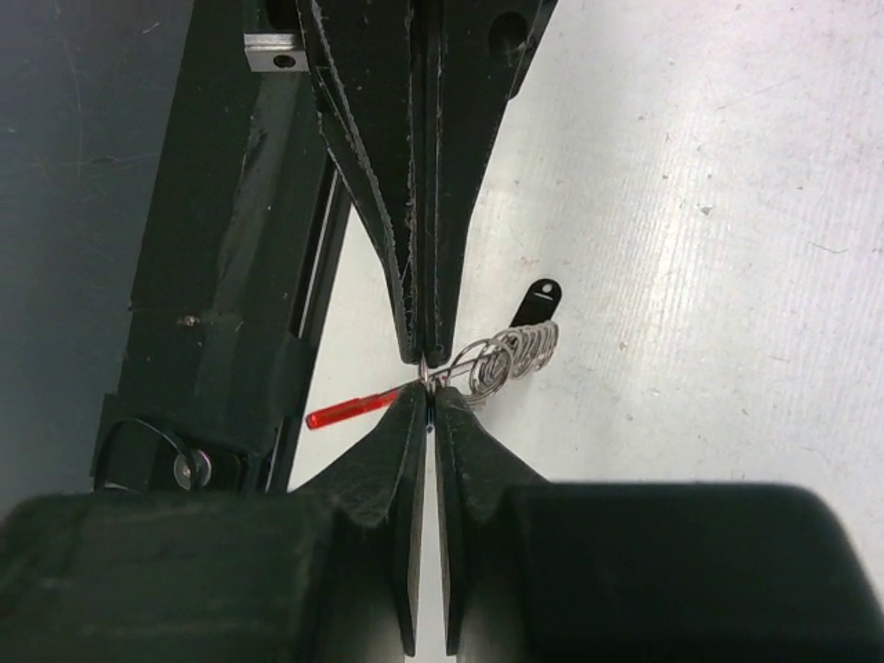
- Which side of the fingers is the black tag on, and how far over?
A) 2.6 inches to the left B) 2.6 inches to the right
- B) 2.6 inches to the right
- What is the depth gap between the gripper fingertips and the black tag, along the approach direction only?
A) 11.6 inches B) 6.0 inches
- B) 6.0 inches
